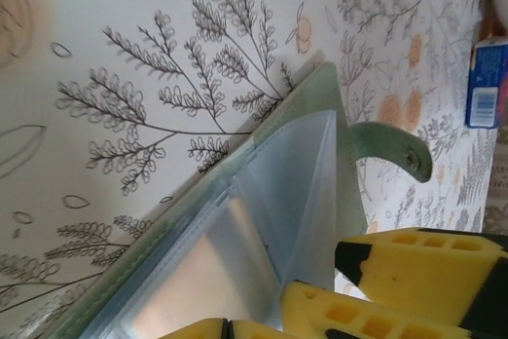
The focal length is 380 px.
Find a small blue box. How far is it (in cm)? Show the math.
Location: (493, 57)
Edges: (484, 128), (497, 37)
Size in pixels = √((497 - 484)² + (128 - 37)²) = 92 px
Physical size ≈ 7.8 cm
Distance from the camera = focal length · physical size / size in pixels = 380 · 7.8 / 92 = 32.2 cm
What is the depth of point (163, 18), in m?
0.11
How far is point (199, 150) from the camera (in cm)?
12.6
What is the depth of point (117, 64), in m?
0.10
